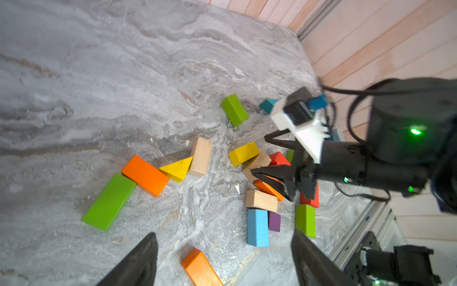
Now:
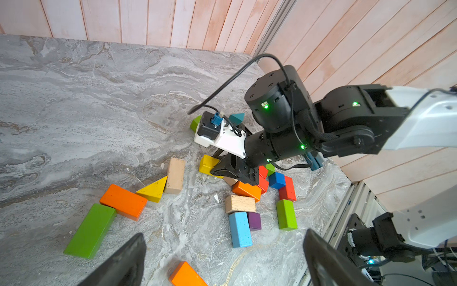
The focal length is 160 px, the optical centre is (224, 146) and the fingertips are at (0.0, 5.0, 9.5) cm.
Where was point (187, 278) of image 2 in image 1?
[199, 266]
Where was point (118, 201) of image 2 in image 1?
[140, 175]
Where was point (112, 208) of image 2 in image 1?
[133, 181]
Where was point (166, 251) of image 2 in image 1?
[182, 235]
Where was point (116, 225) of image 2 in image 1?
[135, 198]
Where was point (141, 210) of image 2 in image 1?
[162, 188]
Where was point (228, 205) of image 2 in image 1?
[249, 199]
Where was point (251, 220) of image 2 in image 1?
[271, 220]
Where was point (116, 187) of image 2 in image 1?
[139, 159]
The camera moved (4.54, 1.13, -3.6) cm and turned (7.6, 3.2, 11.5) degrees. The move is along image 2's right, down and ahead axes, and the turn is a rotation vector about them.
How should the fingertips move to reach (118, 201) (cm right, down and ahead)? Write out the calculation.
Match in image 1: (140, 175)
Lens distortion: small
Without the rotation = (140, 175) rotated by (-7.6, -3.2, -11.5) degrees = (135, 217)
Disparity in x = 135 - 118 = 17 px
Pixels from centre = 135 - 224 = -89 px
Depth = (focal length * move right - pixels from centre * move ahead) / disparity = (160 * 4.54 - (-89) * (-3.6)) / 17 = (726.4 - 320.4) / 17 = 406 / 17 = 23.9 cm
Right of the camera ≈ -15.8 cm
Down from the camera ≈ 7.7 cm
Offset = (right, down, depth) - fingertips = (-15.8, 7.7, 23.9) - (0.0, 5.0, 9.5) = (-15.8, 2.7, 14.4) cm
Between the fingers? no
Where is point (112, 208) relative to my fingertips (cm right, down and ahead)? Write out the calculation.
Match in image 1: (133, 181)
Lens distortion: small, but non-square pixels can throw off triangulation
Depth ≈ 23.6 cm
Right of the camera ≈ -16.4 cm
Down from the camera ≈ 8.6 cm
Offset = (right, down, depth) - fingertips = (-16.4, 8.6, 23.6) - (0.0, 5.0, 9.5) = (-16.4, 3.6, 14.1) cm
Between the fingers? no
